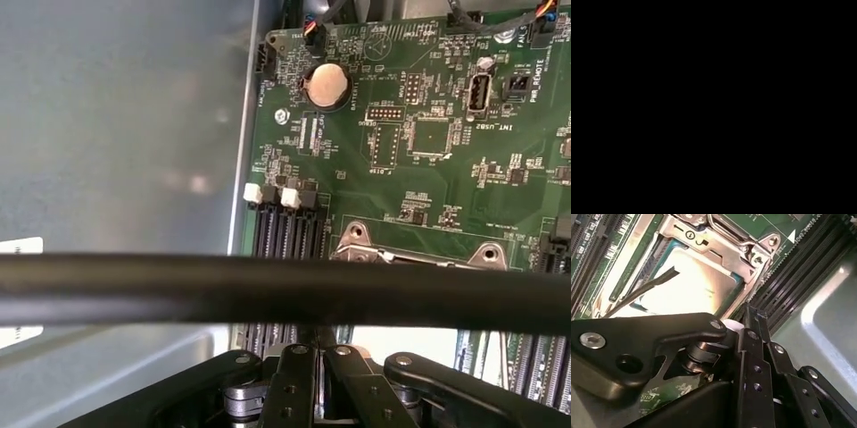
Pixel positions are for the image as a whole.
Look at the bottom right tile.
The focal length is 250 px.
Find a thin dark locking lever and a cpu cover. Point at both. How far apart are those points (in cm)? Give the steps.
Thin dark locking lever: at (645, 291), depth ≈ 12.6 cm
Cpu cover: at (701, 231), depth ≈ 11.7 cm
Offset across the image ≈ 4.1 cm
Depth offset = 12.6 - 11.7 = 0.9 cm
Distance = √(offset across the image² + depth offset²) = √(4.1² + 0.9²) = 4.2 cm
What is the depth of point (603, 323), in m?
0.075
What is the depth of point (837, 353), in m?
0.169
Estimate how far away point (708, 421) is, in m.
0.070
